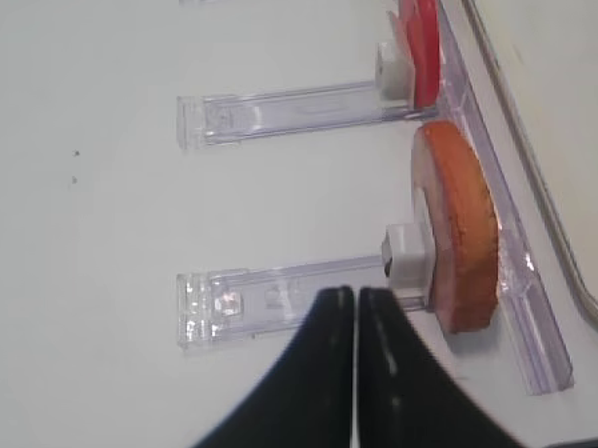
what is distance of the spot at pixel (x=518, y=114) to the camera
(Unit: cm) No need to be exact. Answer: It's about 37 centimeters away.
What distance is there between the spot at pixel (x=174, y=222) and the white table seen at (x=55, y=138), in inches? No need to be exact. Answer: Best guess: 4 inches.
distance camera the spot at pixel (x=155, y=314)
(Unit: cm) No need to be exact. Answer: Close to 35 centimeters.
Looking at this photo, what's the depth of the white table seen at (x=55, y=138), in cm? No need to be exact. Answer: That's 40 centimeters.
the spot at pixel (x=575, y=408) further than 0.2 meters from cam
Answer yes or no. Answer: Yes
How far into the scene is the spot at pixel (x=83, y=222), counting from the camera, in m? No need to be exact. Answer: Estimated at 0.37 meters.
